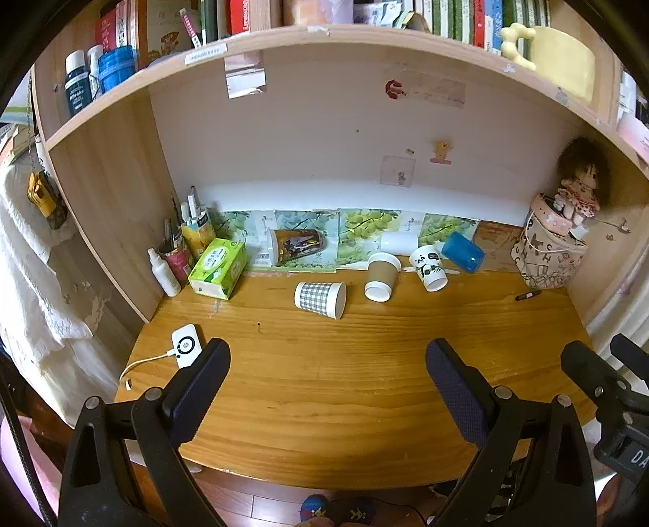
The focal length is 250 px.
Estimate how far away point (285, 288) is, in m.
0.538
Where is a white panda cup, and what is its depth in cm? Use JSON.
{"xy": [428, 268], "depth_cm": 49.6}
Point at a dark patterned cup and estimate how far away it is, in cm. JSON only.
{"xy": [295, 246], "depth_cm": 55.7}
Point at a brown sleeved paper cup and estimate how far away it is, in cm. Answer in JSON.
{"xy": [381, 277], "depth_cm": 48.2}
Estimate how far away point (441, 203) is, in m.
0.531
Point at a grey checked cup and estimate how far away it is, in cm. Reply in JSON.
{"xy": [320, 299], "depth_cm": 44.8}
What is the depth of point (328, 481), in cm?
27.0
